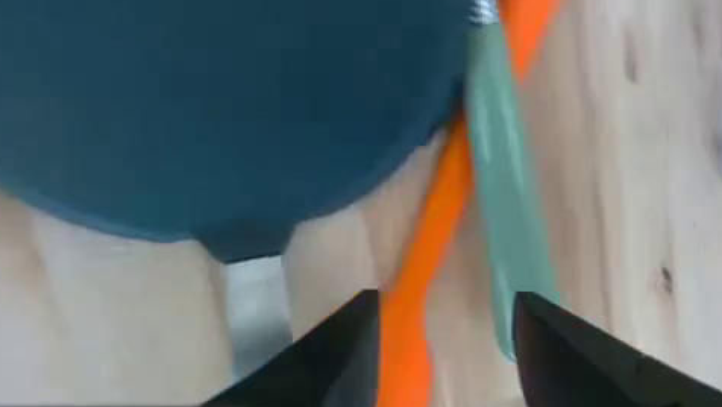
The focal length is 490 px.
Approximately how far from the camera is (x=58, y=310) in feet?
0.456

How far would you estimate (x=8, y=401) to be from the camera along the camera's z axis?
0.460 ft

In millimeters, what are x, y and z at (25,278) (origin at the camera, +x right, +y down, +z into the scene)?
(-89, 20, 137)

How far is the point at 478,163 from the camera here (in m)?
0.137

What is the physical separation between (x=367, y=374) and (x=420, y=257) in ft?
0.214

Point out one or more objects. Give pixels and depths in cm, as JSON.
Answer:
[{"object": "slim orange-handled utensil", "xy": [433, 255], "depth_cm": 14.7}, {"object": "broad dark teal-black spatula blade", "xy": [190, 88], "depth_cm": 11.9}, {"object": "pale green handle", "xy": [505, 240], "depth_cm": 13.7}]

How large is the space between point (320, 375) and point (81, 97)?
9.1 cm

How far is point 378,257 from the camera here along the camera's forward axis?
5.86 inches

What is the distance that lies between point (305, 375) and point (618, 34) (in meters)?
0.144

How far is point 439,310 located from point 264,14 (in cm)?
9.7

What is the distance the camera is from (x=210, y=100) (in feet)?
0.398

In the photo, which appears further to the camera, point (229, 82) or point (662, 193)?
point (662, 193)

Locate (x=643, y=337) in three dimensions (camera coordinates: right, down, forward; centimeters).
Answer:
(10.2, 4.8, 16.5)

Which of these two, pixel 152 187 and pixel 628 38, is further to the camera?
pixel 628 38

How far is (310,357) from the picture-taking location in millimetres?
70

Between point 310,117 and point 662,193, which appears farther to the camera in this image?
point 662,193

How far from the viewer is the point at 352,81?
0.407 ft

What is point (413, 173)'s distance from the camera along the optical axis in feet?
0.482
